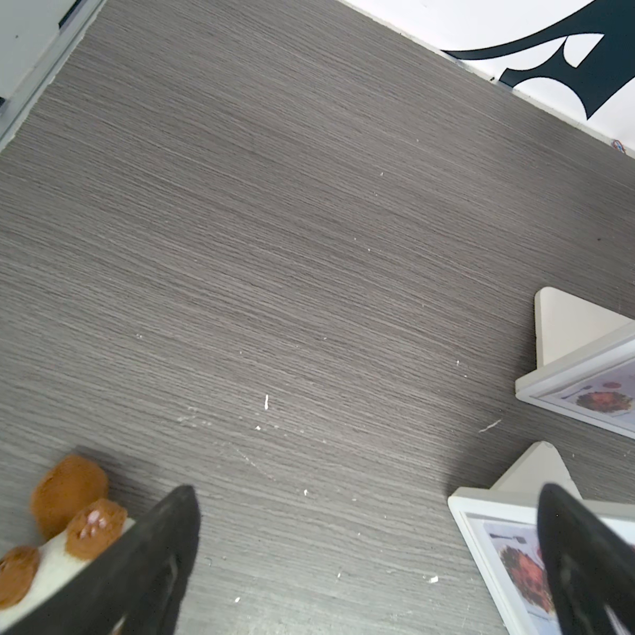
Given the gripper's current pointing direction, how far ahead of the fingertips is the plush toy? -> Around 6.9 centimeters to go.
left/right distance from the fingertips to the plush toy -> Estimate: 17.4 centimeters to the left.
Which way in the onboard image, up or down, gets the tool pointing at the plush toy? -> Nudge it down.
